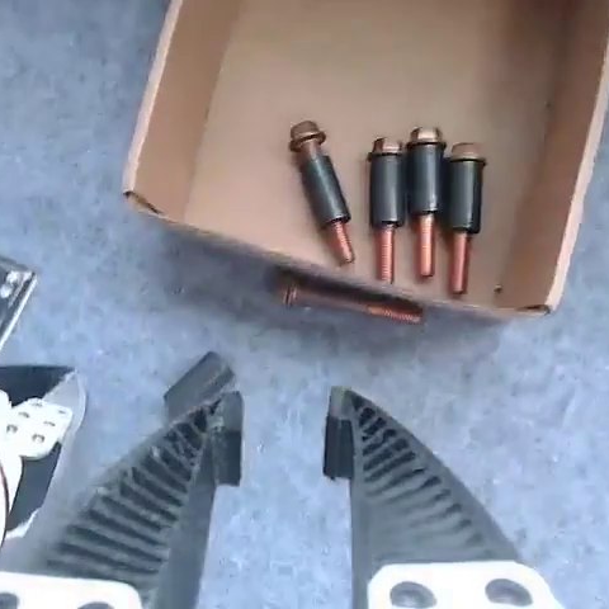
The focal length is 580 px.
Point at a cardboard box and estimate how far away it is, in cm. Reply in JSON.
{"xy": [273, 65], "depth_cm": 31.3}
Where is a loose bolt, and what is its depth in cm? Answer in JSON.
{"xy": [350, 301], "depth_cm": 29.5}
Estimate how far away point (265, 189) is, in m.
0.309
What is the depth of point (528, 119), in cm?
29.6
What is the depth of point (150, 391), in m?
0.306
